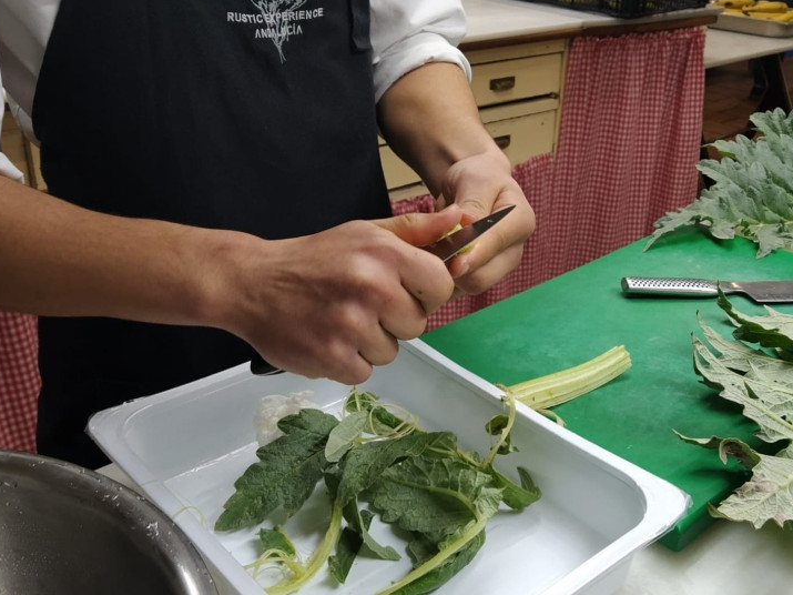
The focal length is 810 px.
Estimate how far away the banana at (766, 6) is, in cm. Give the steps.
Edge pixels: (746, 6), (789, 8)
Real size ≈ 18.2 cm
Size in pixels = √((789 - 746)² + (8 - 6)²) = 43 px
Depth = focal length × real size / size in pixels = 810 × 18.2 / 43 = 342.8 cm
